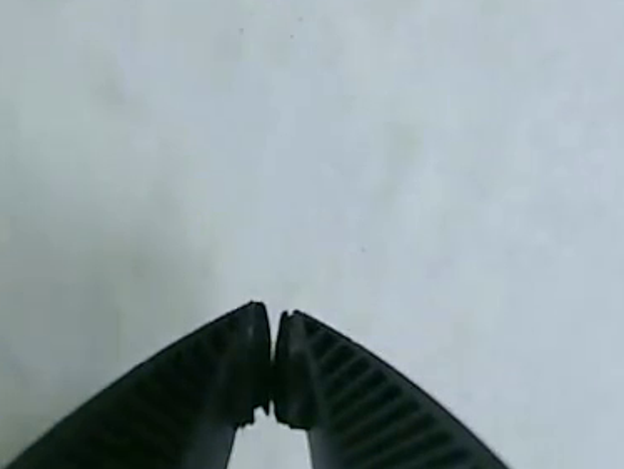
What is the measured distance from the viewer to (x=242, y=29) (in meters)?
0.186

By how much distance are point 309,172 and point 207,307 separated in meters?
0.041

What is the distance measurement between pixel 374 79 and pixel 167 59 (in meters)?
0.053

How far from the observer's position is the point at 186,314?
16.6cm

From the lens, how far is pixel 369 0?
7.78 inches

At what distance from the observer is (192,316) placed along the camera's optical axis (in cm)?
16.7

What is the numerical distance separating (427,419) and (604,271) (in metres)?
0.110

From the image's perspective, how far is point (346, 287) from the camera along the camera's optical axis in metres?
0.176

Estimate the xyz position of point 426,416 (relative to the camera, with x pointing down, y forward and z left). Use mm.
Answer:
(25, 104, -16)

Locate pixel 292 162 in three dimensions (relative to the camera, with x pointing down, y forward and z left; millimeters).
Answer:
(-17, 180, 5)

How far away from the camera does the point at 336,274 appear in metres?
0.176

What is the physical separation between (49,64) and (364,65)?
0.077m

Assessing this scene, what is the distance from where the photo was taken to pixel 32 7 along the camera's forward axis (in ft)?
0.568

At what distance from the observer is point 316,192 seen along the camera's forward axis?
18.0cm

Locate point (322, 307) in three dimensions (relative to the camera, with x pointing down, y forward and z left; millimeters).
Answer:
(17, 174, -2)

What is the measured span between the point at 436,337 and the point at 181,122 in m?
0.078

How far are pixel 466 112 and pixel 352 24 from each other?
0.038 metres

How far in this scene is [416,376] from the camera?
0.176 metres
